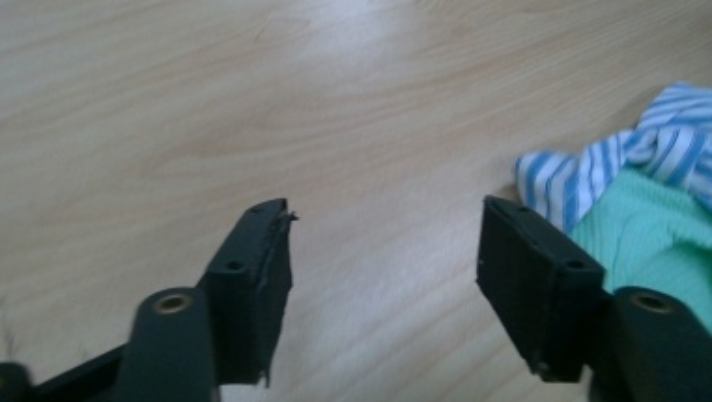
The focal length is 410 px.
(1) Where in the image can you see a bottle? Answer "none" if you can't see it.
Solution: none
